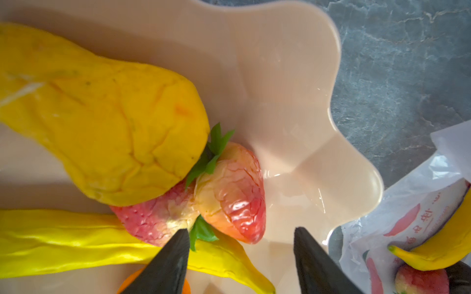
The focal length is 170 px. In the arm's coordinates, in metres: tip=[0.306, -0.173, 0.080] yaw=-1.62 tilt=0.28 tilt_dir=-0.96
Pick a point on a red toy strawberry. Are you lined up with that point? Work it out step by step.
Red toy strawberry: pixel (234, 193)
Where the gripper would land: (235, 234)
Gap right in the picture: about 0.000 m
Gap up in the picture: about 0.024 m
Picture right, in the arm's axes = (cos(yaw), sin(yaw)) = (cos(-1.62), sin(-1.62)) = (-0.049, -0.999)
Picture up, in the arm's axes = (-sin(yaw), cos(yaw)) = (0.999, -0.049)
Move = gap right * picture right + gap up * picture up = 0.000 * (-0.049, -0.999) + 0.024 * (0.999, -0.049) = (0.024, -0.001) m
New position = tip + move = (0.306, -0.173) + (0.024, -0.001) = (0.330, -0.174) m
Distance to move = sqrt(0.024^2 + (-0.001)^2) = 0.024 m
Lined up (within 0.02 m)? 0.024 >= 0.02, so no
